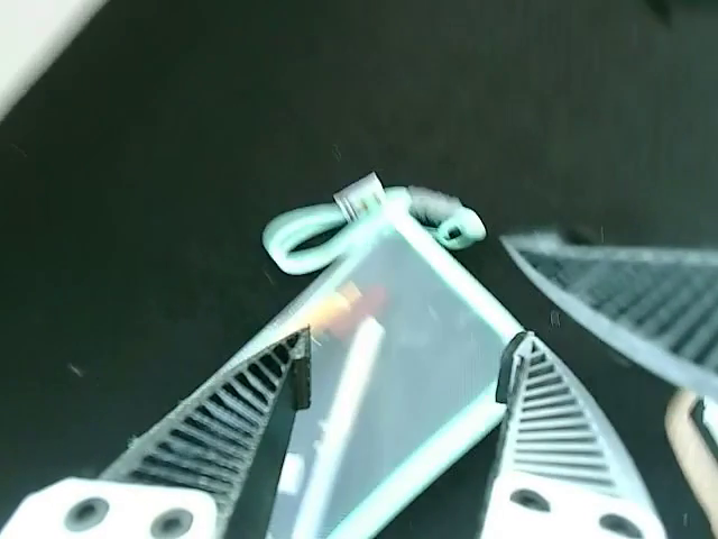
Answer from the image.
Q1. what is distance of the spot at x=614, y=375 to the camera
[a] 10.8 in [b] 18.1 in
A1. a

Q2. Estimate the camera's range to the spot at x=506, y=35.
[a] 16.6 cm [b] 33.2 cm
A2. b

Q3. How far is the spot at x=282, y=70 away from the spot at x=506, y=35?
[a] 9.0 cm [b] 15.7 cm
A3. b

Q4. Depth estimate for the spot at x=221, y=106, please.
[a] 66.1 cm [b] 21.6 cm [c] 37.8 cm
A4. c

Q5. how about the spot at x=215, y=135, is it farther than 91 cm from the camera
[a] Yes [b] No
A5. b

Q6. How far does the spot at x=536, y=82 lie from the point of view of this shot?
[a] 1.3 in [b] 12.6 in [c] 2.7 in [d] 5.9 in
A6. b

